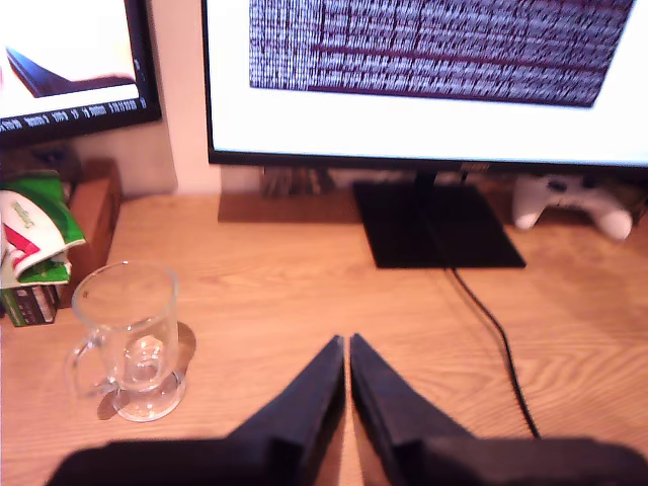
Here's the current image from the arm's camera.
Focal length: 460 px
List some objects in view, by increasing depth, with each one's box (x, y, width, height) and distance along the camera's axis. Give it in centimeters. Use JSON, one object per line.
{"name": "clear glass mug", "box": [67, 261, 118, 160], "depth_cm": 33.8}
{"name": "green box", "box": [0, 286, 59, 41], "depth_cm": 39.5}
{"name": "green and white packet", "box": [0, 175, 85, 114], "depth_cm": 39.8}
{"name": "black computer monitor", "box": [0, 0, 161, 148], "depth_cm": 40.5}
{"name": "black computer monitor", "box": [202, 0, 446, 177], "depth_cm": 44.6}
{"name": "brown wooden box", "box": [61, 159, 61, 148], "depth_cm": 47.5}
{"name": "white game controller", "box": [512, 175, 120, 65], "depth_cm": 61.1}

